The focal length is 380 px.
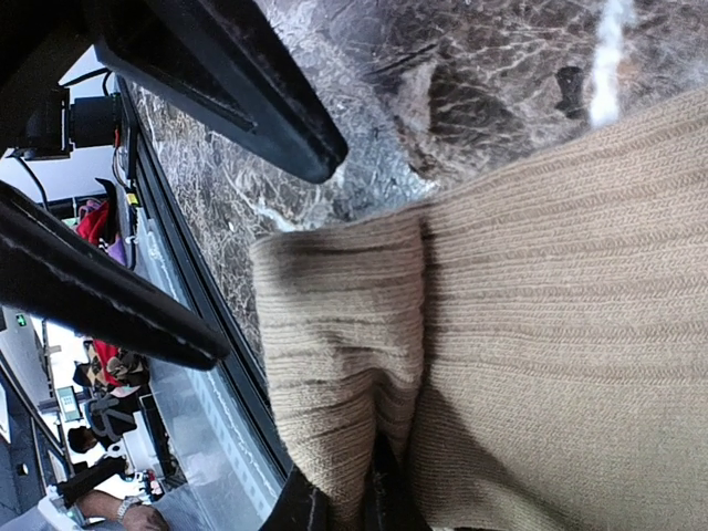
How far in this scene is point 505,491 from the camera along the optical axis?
2.45 inches

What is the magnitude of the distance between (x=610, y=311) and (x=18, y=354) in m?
4.543

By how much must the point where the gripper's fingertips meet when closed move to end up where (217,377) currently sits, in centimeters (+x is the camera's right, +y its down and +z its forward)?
(-7.6, 1.6, 12.0)

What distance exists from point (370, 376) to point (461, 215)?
0.116 ft

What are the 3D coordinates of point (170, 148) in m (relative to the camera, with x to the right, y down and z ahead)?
(-0.114, -0.077, 0.225)

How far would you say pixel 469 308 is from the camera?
0.066 m

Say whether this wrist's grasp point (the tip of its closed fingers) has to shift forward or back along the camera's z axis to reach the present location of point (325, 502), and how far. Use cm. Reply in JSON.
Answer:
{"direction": "back", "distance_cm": 2.9}

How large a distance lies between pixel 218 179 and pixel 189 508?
90.9 centimetres

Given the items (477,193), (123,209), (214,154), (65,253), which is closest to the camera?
(65,253)

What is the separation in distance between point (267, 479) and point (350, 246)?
168 millimetres

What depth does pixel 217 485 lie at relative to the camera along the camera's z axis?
0.307 metres

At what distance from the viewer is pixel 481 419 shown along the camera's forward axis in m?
0.065

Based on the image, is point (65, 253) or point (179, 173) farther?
point (179, 173)

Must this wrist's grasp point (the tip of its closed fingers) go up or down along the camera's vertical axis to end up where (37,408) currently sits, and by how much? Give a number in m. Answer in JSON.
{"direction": "down", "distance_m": 1.455}

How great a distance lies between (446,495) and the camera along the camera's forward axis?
0.072 metres

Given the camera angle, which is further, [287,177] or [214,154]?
[214,154]

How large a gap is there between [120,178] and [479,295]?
0.445m

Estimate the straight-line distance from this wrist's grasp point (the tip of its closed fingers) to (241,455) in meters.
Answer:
0.142

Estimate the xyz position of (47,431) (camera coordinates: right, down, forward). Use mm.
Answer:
(-3204, 1800, 2948)

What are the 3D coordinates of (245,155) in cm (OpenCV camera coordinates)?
(-3.7, -4.2, 13.7)

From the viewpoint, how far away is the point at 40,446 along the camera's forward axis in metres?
2.880

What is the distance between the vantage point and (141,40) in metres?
0.068

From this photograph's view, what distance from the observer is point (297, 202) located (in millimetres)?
113

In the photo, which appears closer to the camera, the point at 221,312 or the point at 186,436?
the point at 221,312

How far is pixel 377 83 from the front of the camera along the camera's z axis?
3.10 inches

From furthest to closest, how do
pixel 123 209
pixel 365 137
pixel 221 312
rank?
pixel 123 209
pixel 221 312
pixel 365 137

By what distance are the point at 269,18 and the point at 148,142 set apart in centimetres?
22.9
